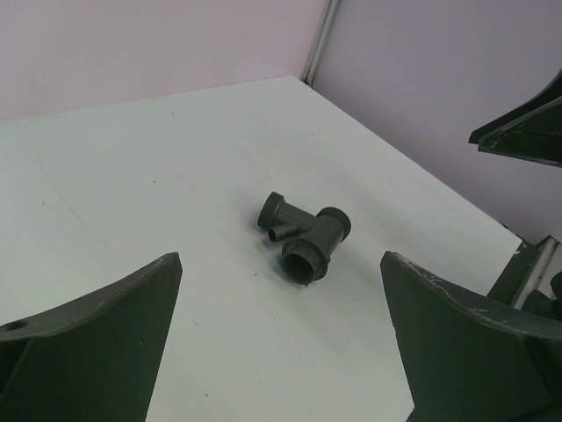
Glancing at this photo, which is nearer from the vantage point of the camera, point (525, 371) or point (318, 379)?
point (525, 371)

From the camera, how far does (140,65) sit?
2.192ft

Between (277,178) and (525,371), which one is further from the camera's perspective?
(277,178)

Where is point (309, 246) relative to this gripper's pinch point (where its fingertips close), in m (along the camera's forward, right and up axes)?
(0.300, 0.036, -0.024)

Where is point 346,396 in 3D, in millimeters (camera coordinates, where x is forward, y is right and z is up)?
(383, 71, -203)

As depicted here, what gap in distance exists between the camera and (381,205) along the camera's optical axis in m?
0.645

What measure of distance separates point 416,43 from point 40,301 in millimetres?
861

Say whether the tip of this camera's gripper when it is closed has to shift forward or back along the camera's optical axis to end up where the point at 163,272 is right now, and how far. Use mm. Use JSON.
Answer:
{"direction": "back", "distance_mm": 21}

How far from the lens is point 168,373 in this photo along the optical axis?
0.347 m

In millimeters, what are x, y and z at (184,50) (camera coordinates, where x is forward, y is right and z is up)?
(713, -207, 344)

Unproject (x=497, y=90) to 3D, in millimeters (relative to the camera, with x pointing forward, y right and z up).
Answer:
(706, 446, 260)

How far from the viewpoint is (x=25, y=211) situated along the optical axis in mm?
423

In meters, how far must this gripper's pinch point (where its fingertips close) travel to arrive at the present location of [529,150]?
0.251

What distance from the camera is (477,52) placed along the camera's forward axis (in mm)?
709

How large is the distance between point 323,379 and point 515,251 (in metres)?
0.504

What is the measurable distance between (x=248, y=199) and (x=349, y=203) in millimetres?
187

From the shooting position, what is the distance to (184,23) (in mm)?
674

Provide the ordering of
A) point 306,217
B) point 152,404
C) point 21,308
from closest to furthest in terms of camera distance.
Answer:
point 152,404 → point 21,308 → point 306,217

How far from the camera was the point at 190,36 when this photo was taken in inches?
27.58

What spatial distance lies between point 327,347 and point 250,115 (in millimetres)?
514

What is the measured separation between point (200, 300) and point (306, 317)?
0.135 metres

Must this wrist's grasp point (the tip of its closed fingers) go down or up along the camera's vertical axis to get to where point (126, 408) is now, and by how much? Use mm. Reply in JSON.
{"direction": "down", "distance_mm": 38}

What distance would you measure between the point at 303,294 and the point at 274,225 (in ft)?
0.345

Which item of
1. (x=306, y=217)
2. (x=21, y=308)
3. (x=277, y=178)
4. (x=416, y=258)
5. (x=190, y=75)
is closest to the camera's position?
(x=21, y=308)

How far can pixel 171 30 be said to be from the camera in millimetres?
665

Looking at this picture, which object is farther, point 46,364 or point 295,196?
point 295,196

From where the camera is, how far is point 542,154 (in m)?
0.275
